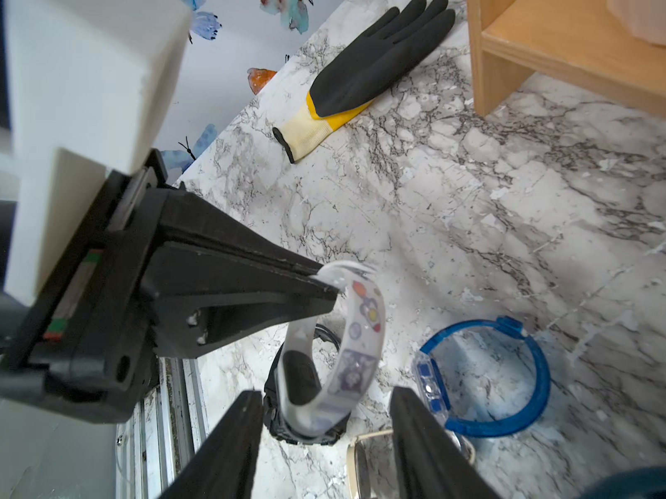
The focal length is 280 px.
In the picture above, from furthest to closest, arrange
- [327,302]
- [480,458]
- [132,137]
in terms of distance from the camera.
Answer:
[480,458] → [327,302] → [132,137]

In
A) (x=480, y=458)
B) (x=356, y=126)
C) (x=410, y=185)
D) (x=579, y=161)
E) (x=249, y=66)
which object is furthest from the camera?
(x=249, y=66)

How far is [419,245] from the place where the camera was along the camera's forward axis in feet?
0.822

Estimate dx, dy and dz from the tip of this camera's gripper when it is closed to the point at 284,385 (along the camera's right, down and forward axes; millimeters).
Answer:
(-14, 0, 14)

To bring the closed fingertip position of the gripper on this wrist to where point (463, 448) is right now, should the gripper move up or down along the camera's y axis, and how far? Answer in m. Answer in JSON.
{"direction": "down", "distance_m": 0.067}

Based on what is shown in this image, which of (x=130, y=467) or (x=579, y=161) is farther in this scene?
(x=130, y=467)

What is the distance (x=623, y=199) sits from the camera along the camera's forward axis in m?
0.197

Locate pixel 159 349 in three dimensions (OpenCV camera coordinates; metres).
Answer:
(-0.076, 0.041, 0.117)

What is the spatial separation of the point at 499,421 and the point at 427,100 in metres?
0.279

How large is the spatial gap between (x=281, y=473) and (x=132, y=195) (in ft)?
0.770

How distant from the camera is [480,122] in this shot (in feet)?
0.878

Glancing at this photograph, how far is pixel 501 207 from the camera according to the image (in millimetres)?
232

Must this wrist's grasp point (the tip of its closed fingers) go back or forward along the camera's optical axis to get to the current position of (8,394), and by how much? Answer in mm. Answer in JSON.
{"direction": "back", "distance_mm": 21}

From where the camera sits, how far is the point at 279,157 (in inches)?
15.53

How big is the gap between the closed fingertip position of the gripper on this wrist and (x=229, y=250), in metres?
0.063

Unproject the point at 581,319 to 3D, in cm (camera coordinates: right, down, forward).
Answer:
(15.5, 4.1, 18.5)

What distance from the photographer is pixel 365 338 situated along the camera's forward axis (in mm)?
94

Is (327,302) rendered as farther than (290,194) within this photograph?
No

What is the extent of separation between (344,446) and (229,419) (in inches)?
6.99

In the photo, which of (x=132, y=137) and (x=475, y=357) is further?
(x=475, y=357)

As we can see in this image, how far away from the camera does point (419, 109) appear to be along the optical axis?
307mm

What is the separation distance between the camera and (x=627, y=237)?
18.9 centimetres

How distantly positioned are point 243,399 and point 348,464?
0.134 meters

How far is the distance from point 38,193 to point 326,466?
0.792 feet

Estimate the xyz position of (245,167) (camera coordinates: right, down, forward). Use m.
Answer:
(-0.137, -0.119, 0.425)

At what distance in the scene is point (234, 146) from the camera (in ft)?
1.523

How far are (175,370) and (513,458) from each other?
1.125ft
